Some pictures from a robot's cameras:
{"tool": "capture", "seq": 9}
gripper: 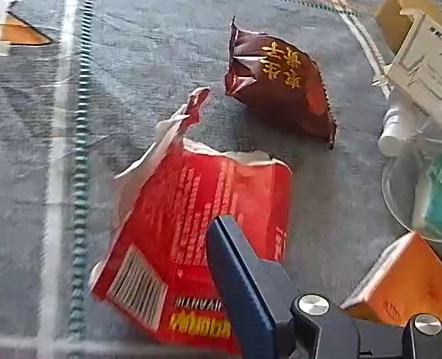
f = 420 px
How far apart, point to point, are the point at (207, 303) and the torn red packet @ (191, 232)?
Somewhere around 1.1 in.
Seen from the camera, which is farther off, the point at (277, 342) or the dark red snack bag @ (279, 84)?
The dark red snack bag @ (279, 84) is more distant.
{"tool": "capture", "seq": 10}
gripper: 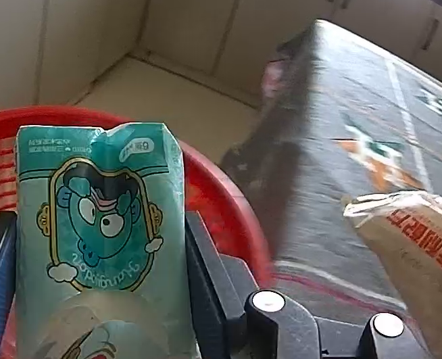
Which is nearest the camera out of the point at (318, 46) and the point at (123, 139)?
The point at (123, 139) is the nearer one.
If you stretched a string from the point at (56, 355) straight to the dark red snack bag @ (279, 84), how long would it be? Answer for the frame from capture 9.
It comes to 5.6 in.
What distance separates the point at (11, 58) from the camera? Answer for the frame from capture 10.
Approximately 33.6 in.
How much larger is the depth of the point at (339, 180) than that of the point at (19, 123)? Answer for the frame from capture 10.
Looks like 2.9 in.
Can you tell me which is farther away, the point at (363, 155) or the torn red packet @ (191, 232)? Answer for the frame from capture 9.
The point at (363, 155) lies farther out.
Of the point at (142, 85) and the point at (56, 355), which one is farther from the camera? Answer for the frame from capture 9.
The point at (142, 85) is the more distant one.
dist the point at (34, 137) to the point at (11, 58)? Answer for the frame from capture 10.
I'd say 35.3 in.
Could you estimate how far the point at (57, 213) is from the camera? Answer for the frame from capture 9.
5.8 in from the camera.
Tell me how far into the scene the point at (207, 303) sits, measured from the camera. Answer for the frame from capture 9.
Roughly 5.5 in from the viewpoint.
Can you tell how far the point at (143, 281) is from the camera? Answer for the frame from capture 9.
The depth is 5.1 in.
